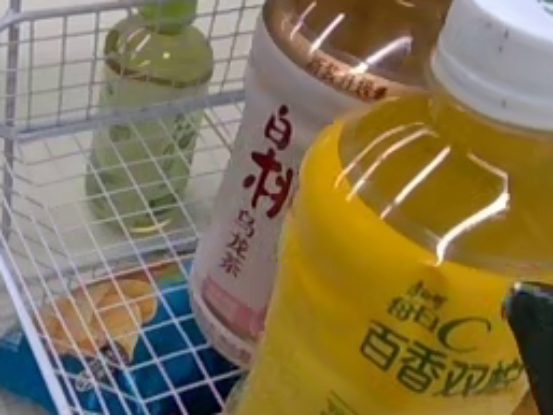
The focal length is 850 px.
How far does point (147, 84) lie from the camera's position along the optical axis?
45.7cm

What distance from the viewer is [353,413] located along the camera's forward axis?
18.1cm

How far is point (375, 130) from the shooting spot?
6.75 inches

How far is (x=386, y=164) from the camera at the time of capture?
16.5 centimetres

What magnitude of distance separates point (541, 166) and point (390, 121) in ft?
0.095

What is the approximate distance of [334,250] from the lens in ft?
0.536

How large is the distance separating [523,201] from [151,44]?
12.80 inches

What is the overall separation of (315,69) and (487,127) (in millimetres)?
66

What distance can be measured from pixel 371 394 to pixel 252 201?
9.5 centimetres

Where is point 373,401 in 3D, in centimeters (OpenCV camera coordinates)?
(1.9, 3.9, 17.5)

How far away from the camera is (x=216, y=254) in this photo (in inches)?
10.99

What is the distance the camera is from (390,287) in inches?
6.22

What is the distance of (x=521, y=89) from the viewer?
0.147 m

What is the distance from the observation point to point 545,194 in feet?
0.536

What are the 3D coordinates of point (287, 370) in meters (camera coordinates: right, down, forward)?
(0.002, 0.037, 0.192)

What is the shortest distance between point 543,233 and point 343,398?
0.173 feet

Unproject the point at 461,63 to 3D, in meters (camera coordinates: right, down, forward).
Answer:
(0.031, -0.025, 0.152)

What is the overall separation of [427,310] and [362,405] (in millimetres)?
31
